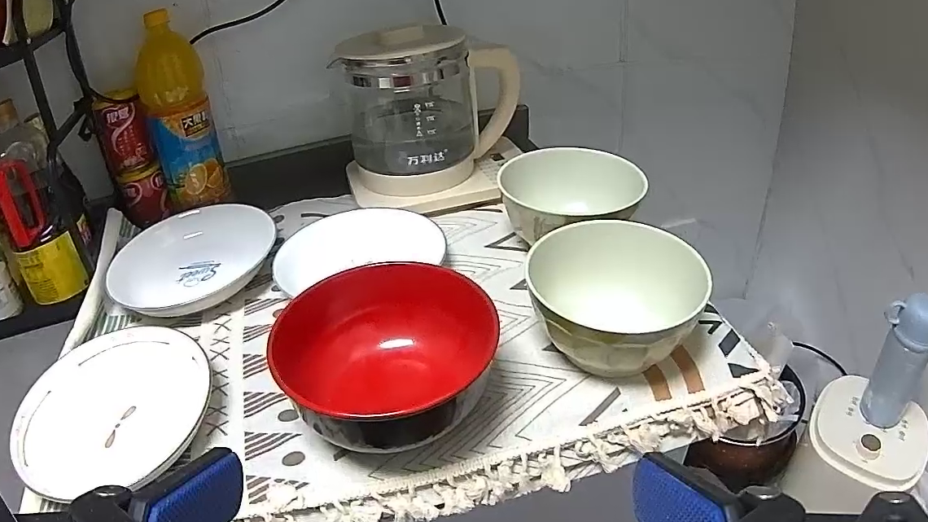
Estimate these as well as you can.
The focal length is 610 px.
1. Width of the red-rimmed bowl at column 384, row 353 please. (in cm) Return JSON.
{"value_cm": 15.9}
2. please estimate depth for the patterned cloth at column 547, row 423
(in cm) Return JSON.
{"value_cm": 44.9}
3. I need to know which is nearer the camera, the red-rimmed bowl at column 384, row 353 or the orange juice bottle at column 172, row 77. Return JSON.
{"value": "red-rimmed bowl"}
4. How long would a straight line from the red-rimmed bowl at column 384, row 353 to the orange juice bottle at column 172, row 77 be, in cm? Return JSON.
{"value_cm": 41.8}
